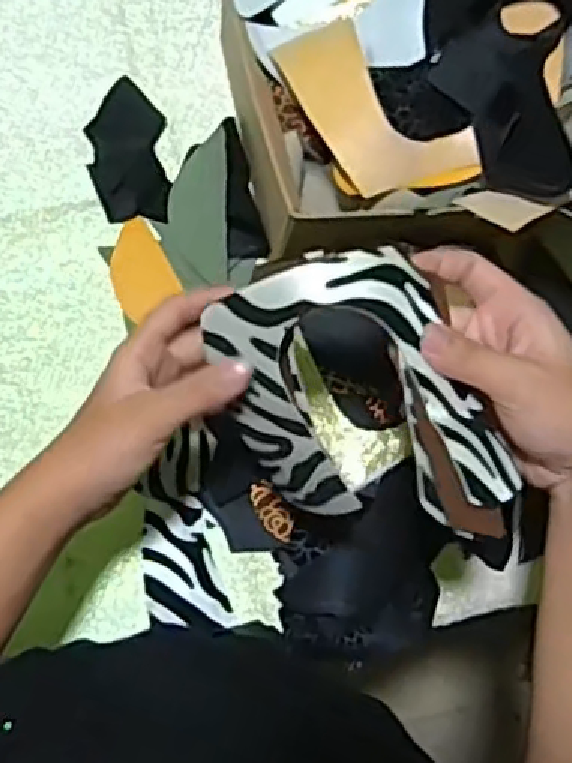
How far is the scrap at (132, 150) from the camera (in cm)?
61.8
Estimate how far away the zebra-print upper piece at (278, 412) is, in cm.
40.1
